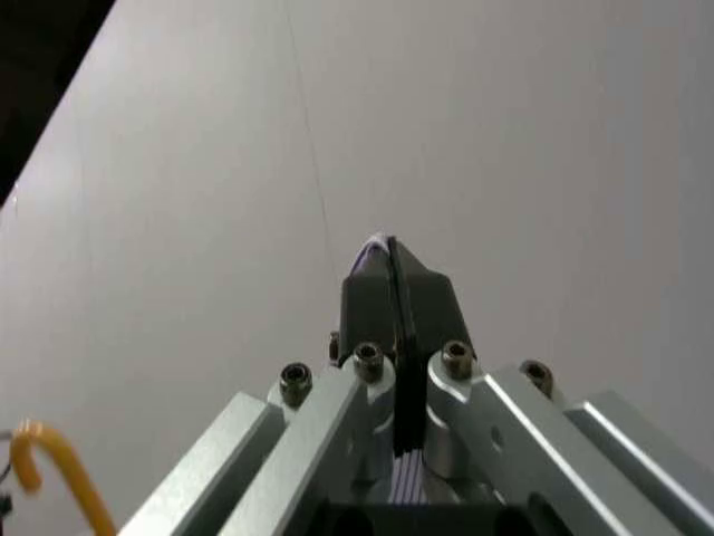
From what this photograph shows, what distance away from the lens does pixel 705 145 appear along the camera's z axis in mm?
319

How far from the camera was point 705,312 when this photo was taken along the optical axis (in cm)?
31.5

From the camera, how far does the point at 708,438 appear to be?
310 millimetres
